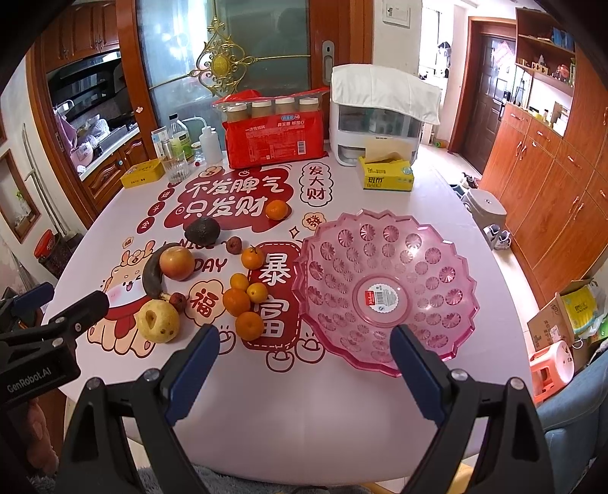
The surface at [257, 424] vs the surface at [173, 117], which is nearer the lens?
The surface at [257, 424]
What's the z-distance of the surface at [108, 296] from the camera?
About 36.4 cm
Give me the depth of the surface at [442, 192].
About 55.1 cm
